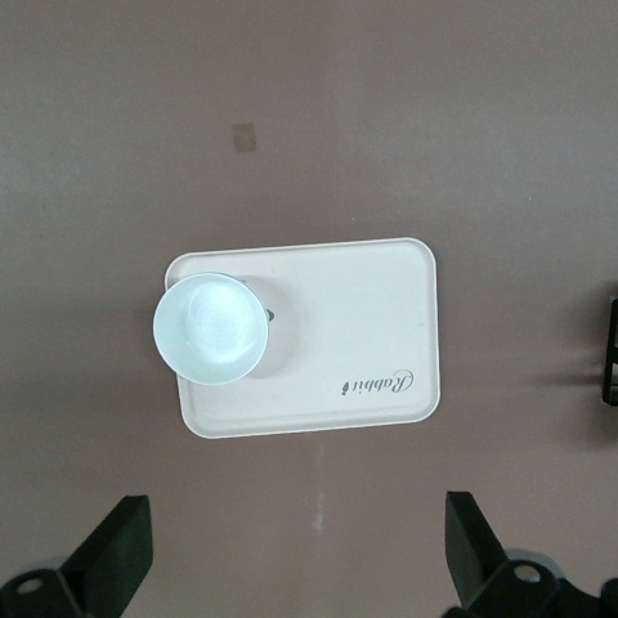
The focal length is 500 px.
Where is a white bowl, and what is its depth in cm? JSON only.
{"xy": [209, 318], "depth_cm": 55.8}
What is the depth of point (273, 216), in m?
0.558
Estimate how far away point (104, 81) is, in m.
0.527
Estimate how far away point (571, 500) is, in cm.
63.5
